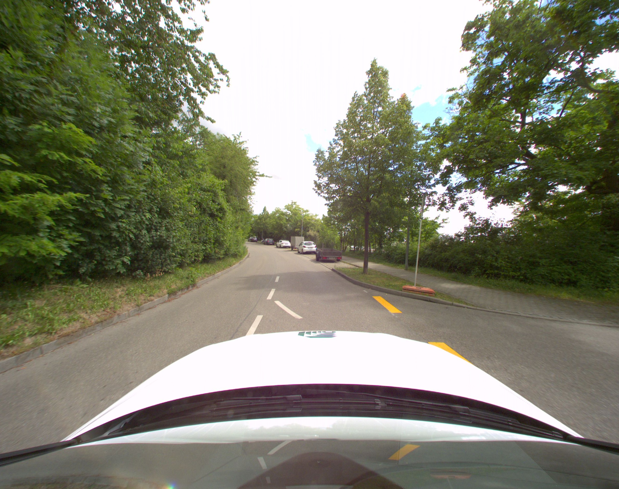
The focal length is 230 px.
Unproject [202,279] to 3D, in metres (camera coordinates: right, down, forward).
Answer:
(-4.35, 1.41, 9.02)

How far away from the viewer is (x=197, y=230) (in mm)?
9767

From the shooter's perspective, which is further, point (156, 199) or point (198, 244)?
point (198, 244)

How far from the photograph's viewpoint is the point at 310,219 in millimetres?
43836

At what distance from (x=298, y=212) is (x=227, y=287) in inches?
1761

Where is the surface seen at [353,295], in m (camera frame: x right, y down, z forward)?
(1.14, 1.50, 6.70)

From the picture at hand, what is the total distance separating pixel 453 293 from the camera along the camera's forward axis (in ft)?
22.3

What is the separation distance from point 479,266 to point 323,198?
7.37m

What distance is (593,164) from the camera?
6.49m

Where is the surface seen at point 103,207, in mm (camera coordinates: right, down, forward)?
(-4294, -718, 4719)

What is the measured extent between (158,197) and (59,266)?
2.81 metres

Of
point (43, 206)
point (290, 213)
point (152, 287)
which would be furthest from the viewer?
point (290, 213)

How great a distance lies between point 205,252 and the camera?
10644mm

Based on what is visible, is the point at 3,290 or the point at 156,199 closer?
the point at 3,290

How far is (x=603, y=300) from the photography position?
6210 millimetres

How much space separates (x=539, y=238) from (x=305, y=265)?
38.8 ft

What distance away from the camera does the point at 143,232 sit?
5895 mm

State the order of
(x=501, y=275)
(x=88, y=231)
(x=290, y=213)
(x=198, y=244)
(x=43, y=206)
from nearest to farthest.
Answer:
(x=43, y=206)
(x=88, y=231)
(x=501, y=275)
(x=198, y=244)
(x=290, y=213)

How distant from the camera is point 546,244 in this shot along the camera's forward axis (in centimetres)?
849

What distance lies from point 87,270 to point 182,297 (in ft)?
7.43

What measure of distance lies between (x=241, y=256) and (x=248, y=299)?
1392 cm

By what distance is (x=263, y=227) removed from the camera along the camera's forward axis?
191 ft

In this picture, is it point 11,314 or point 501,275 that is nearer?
point 11,314
